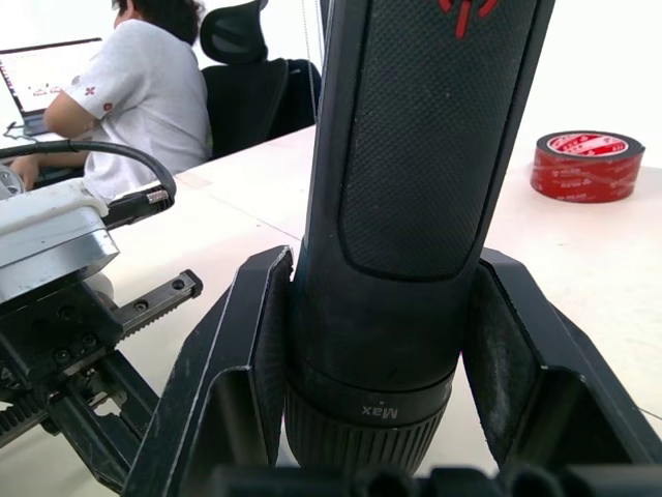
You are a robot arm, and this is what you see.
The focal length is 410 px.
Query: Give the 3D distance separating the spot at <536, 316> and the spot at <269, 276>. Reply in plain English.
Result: It comes to 47 mm.
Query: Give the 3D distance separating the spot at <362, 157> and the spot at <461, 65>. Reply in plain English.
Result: It comes to 20 mm.
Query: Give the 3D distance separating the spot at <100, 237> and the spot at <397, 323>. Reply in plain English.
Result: It comes to 88 mm.
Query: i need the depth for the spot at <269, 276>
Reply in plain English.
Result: Close to 77 mm.
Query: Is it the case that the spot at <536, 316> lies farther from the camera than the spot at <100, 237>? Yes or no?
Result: no
